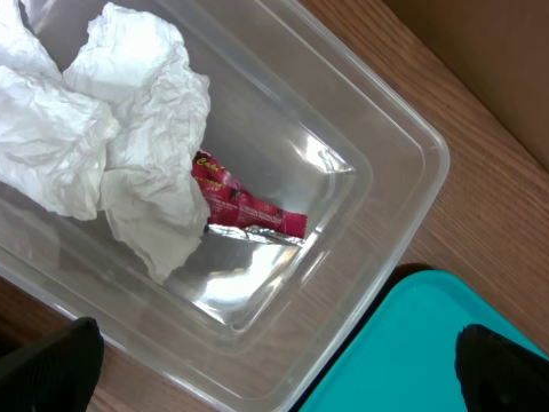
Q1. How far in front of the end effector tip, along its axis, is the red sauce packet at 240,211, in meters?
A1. 0.158 meters

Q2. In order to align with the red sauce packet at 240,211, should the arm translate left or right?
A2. left

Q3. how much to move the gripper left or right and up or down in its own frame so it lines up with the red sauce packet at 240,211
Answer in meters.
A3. left: 0.027 meters / down: 0.043 meters

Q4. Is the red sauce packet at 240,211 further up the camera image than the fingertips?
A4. yes

